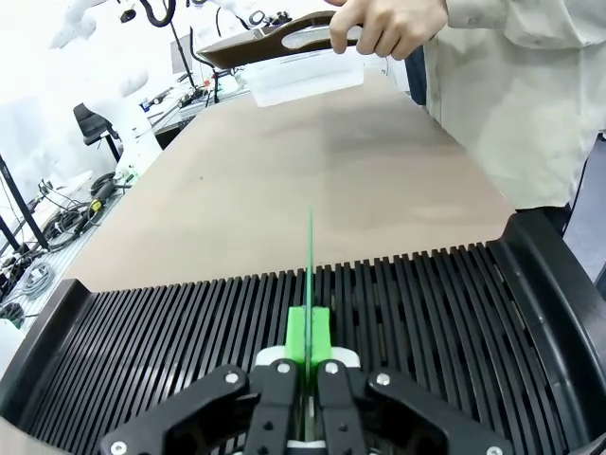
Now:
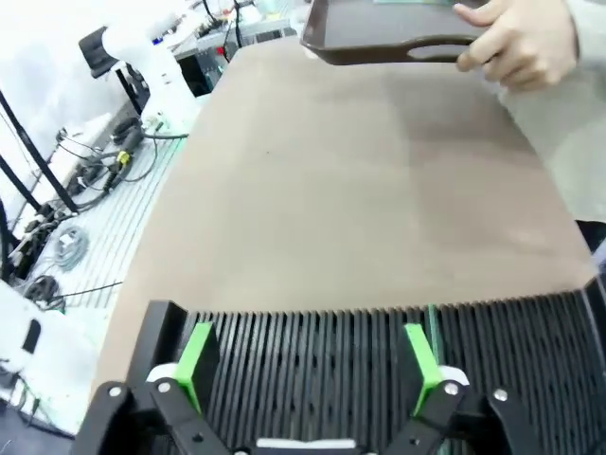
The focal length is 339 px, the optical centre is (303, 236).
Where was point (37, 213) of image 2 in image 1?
[15, 252]
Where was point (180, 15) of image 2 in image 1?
[167, 88]
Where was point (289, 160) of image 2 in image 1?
[218, 181]
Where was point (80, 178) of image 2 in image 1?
[56, 223]
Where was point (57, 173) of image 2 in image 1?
[37, 219]
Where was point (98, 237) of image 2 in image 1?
[63, 271]
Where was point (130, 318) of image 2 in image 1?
hidden
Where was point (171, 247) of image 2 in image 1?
[104, 255]
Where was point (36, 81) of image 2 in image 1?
[25, 130]
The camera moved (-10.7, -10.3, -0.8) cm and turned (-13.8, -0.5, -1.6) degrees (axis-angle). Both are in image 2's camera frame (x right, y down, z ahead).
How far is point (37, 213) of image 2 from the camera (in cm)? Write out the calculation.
Same point in image 1: (15, 252)
Lens distortion: too large to triangulate
Depth by eye ≈ 83.0 cm
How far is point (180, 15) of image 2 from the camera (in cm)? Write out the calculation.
Same point in image 1: (167, 88)
Lens distortion: too large to triangulate
Depth by eye ≈ 235.3 cm
